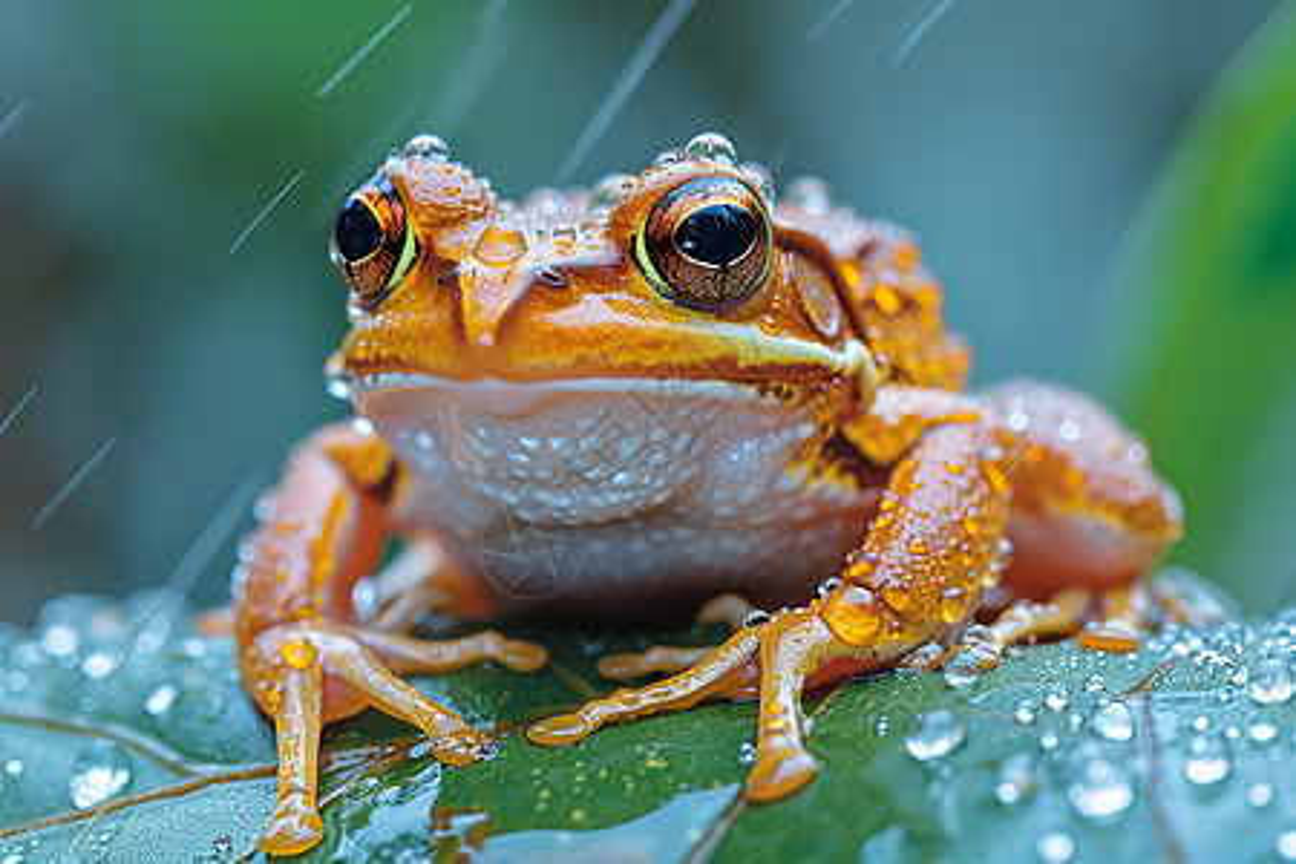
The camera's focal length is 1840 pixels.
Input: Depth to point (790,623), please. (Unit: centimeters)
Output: ~8.3 cm
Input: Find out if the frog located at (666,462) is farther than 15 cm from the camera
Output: no
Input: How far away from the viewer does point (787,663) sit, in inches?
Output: ~3.2 in
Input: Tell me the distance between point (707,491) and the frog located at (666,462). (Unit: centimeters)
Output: ~0.4 cm
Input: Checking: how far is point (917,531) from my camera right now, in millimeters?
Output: ~86 mm
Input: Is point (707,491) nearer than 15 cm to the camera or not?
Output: yes
